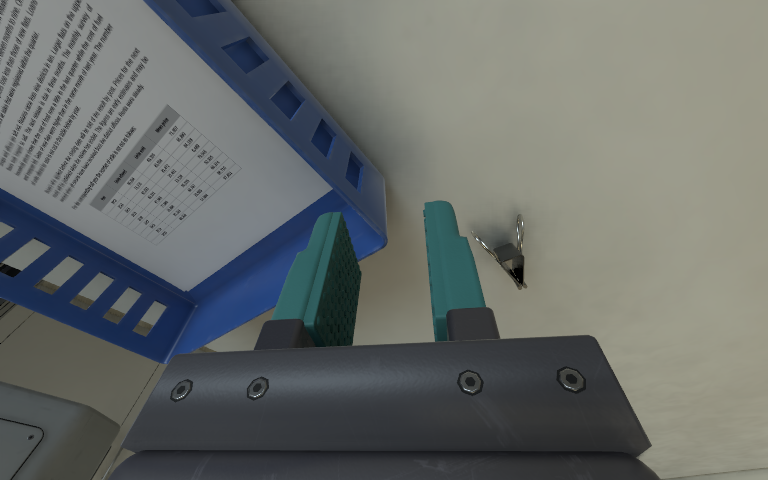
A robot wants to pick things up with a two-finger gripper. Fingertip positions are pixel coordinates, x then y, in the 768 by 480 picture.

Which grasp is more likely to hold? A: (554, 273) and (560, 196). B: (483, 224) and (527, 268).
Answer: B

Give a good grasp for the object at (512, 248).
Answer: [[504, 210], [513, 281]]

